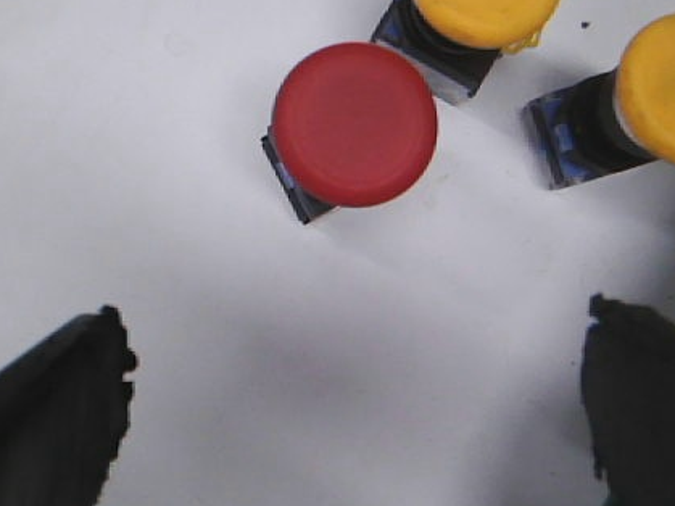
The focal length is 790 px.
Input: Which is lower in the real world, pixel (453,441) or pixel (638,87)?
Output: pixel (453,441)
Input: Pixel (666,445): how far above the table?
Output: 15.8 cm
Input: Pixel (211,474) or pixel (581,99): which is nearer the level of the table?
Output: pixel (211,474)
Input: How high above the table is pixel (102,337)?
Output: 13.7 cm
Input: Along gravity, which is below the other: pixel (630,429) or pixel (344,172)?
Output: pixel (344,172)
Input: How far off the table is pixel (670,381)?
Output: 15.9 cm
